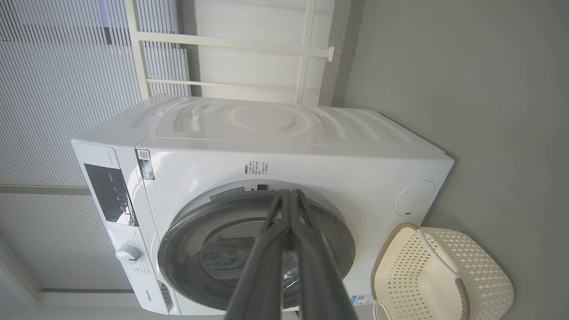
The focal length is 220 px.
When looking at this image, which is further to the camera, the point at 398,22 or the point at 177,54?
the point at 177,54

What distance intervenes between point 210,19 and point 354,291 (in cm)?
142.1

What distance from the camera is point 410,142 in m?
0.573

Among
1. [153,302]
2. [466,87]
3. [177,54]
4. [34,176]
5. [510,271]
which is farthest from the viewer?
[34,176]

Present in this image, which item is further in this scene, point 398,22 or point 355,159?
point 398,22

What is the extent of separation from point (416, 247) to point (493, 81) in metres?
0.405

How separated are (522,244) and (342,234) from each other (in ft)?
1.054

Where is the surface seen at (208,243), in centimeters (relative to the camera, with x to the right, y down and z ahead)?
(-17.4, 15.5, 51.2)

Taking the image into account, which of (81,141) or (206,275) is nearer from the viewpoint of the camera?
(81,141)

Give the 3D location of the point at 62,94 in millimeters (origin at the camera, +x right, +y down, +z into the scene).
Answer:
(-1355, -517, 1298)

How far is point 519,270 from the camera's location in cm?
37.1

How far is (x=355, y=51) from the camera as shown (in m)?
1.075

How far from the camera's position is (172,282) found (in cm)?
53.7

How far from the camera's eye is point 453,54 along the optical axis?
0.524 m

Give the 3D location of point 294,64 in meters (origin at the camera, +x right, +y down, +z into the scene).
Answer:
(0.072, -0.657, 1.260)

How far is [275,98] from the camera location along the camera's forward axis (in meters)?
1.343

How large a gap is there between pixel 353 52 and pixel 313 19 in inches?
10.70

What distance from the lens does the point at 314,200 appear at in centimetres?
45.3

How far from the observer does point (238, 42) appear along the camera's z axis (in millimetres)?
1145

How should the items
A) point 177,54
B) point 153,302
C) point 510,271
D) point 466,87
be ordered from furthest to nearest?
point 177,54 → point 153,302 → point 466,87 → point 510,271

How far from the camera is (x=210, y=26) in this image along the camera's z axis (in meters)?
1.152

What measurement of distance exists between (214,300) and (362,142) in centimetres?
59.6

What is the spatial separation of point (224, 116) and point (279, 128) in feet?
0.562
